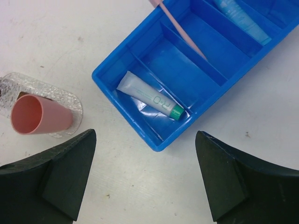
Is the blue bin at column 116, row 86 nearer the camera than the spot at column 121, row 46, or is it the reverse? the spot at column 121, row 46
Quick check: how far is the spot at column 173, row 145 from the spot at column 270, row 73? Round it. roughly 9 inches
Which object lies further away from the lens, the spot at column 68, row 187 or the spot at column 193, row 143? the spot at column 193, row 143
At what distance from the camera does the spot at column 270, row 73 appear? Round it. roughly 14 inches
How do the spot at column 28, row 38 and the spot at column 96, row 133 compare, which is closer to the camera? the spot at column 96, row 133
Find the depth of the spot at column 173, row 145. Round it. roughly 15 inches
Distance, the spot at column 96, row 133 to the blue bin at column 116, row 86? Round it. roughly 5 inches
